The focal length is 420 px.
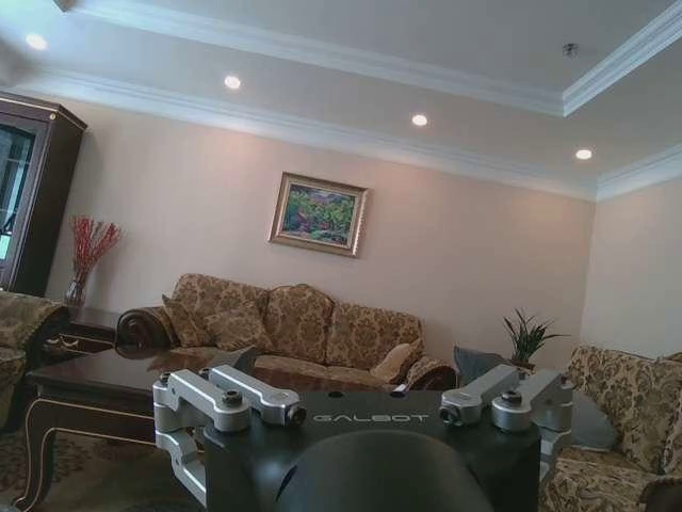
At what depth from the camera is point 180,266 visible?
370.0cm

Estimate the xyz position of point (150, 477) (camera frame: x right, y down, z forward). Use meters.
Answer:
(-0.873, 1.029, 1.946)

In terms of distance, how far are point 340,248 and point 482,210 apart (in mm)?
1398

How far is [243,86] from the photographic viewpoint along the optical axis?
345.0cm

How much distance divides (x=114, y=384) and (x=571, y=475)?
1.789 m

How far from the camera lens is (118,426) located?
1557mm

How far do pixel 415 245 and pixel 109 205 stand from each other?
278.3 cm

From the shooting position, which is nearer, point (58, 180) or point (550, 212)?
point (58, 180)

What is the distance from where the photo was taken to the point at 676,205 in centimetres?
315.4

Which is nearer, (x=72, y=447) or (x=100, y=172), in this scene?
(x=72, y=447)

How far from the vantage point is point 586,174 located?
3983mm

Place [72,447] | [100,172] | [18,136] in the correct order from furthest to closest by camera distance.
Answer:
[100,172], [18,136], [72,447]

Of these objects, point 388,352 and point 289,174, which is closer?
point 388,352

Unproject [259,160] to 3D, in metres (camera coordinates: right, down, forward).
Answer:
(-0.705, -0.907, 3.834)

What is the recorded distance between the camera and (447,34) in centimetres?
254.3

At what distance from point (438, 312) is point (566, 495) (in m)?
2.279

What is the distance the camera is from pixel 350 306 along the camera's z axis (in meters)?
3.517

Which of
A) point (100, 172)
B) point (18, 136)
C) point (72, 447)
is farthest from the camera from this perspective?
point (100, 172)

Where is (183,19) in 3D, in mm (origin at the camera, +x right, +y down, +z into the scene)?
(-1038, -1632, 2813)

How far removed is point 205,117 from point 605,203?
385.3cm

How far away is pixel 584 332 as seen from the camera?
384.5 cm

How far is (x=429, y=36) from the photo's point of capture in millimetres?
2594

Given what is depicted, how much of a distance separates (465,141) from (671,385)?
2.458 metres
